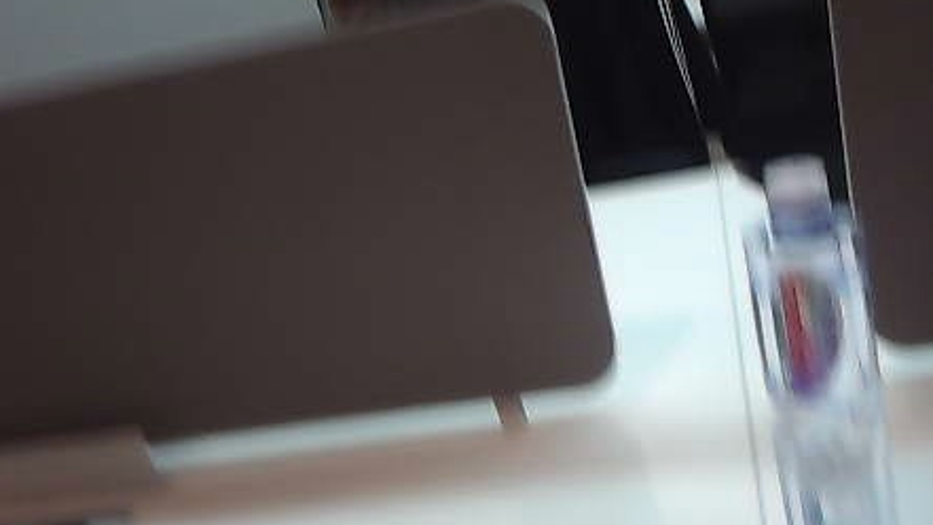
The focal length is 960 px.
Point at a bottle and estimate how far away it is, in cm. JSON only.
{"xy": [824, 384], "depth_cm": 51.6}
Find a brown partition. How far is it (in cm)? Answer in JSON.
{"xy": [229, 233], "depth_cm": 79.6}
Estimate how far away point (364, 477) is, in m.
0.802
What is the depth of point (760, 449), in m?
0.712
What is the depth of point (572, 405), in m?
0.844
